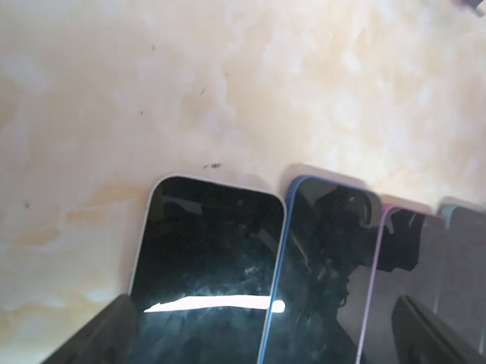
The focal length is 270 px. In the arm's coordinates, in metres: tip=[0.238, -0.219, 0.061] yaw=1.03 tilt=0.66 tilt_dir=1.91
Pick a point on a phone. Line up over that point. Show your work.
Phone: at (204, 271)
Where the gripper would land: (217, 266)
Gap right in the image ≈ -0.006 m
Gap up in the image ≈ -0.001 m
Image right, in the arm's axes = (cos(yaw), sin(yaw)) = (cos(1.03), sin(1.03)) = (0.515, 0.857)
Image up, in the arm's axes = (-sin(yaw), cos(yaw)) = (-0.857, 0.515)
Move = gap right × image right + gap up × image up = -0.006 × (0.515, 0.857) + (-0.001) × (-0.857, 0.515) = (-0.002, -0.006) m
New position = tip + move = (0.238, -0.219) + (-0.002, -0.006) = (0.236, -0.225) m
Length of the move = √((-0.002)² + (-0.006)²) = 0.006 m
Already lined up (within 0.02 m)? 0.006 < 0.02, so yes
